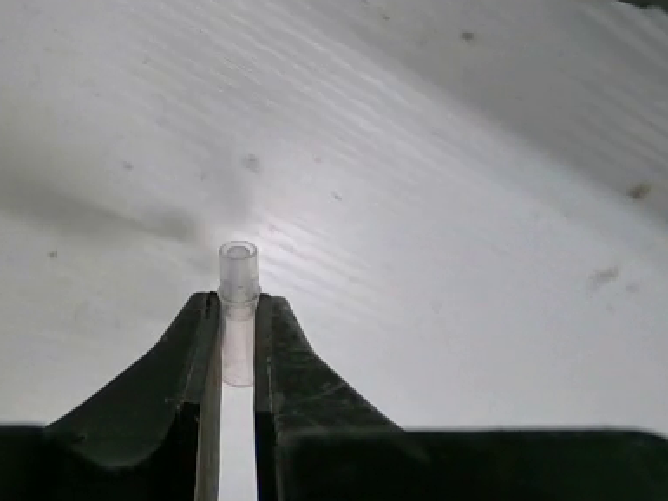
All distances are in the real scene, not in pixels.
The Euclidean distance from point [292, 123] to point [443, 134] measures 37 millimetres.
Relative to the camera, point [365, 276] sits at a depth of 180 millimetres.
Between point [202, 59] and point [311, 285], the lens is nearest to point [202, 59].
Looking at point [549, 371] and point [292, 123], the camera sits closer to point [292, 123].
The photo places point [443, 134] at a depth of 164 millimetres.
